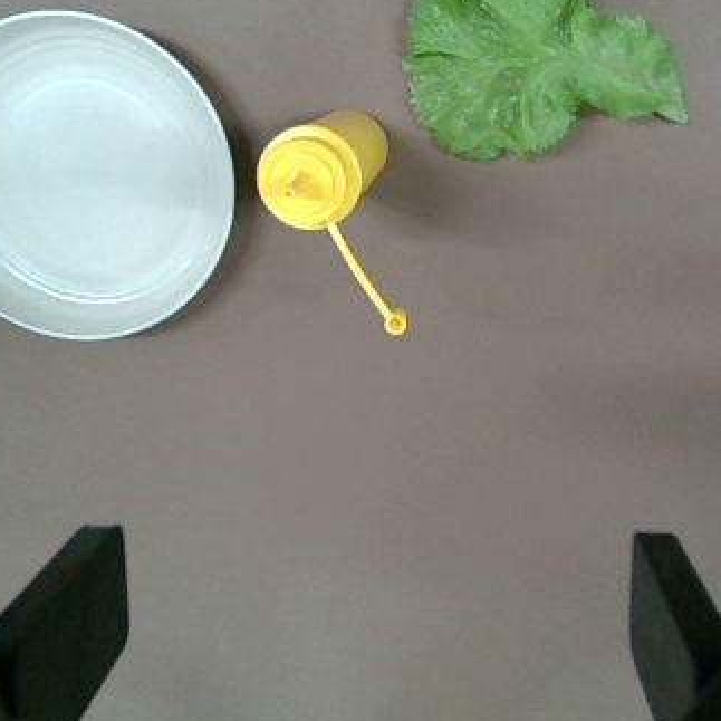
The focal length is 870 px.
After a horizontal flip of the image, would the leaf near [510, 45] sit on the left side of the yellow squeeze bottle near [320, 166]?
yes
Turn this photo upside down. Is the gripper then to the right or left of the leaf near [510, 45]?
right
